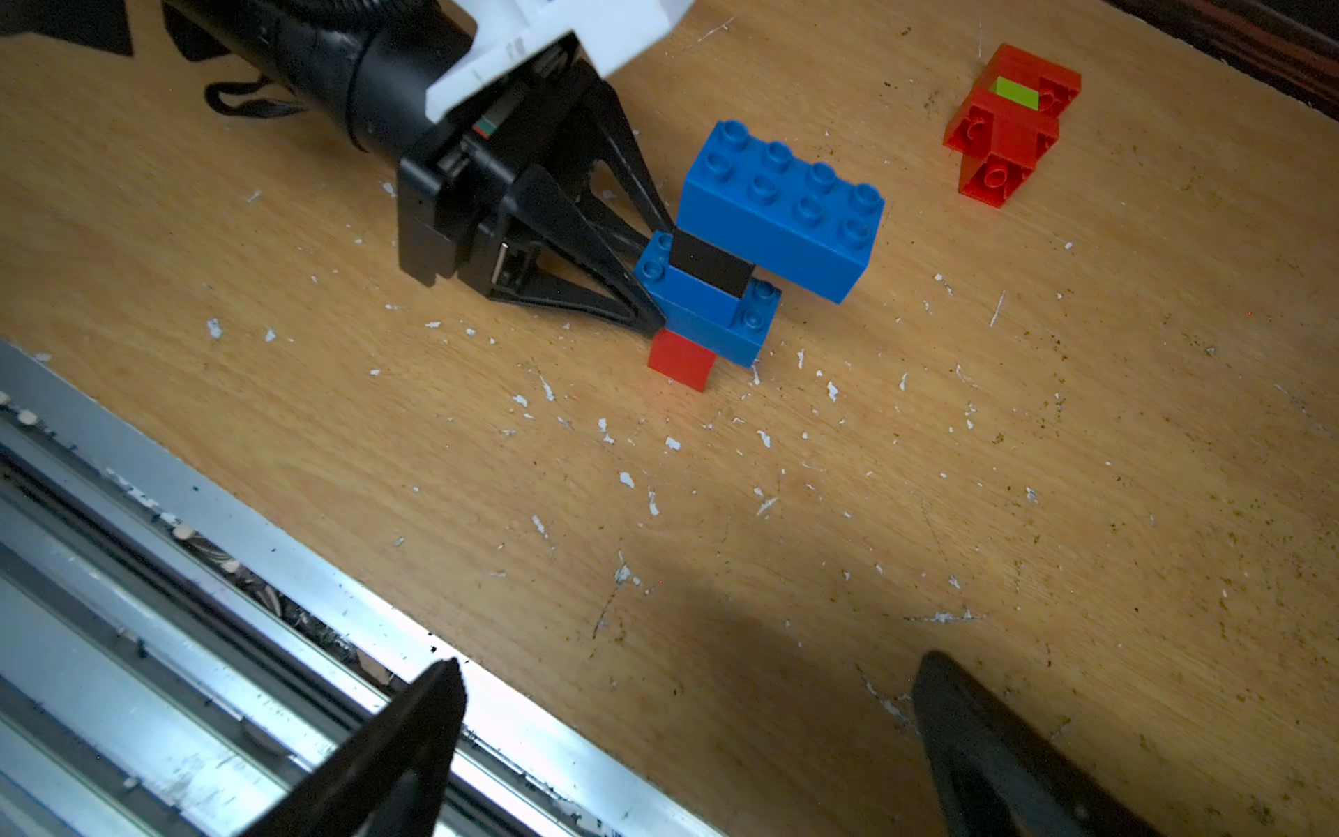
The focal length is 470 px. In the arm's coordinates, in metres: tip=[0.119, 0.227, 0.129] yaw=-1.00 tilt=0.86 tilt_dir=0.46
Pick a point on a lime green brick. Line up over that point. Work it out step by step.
Lime green brick: at (1006, 88)
Spot straight below the gripper: (644, 648)
Gap right in the picture ≈ 0.236 m
Gap up in the picture ≈ 0.331 m
Picture right, in the arm's axes = (cos(yaw), sin(yaw)) = (cos(-1.00), sin(-1.00)) = (0.540, -0.841)
Picture up, in the arm's axes = (-sin(yaw), cos(yaw)) = (0.841, 0.540)
Move = gap right × picture right + gap up × picture up = 0.236 × (0.540, -0.841) + 0.331 × (0.841, 0.540) = (0.406, -0.020) m
Target = tip + move = (0.119, 0.227) + (0.406, -0.020) = (0.525, 0.207) m
Length of the move = √(0.406² + (-0.020)²) = 0.406 m
Already lined up (within 0.02 m)? 0.406 ≥ 0.02, so no
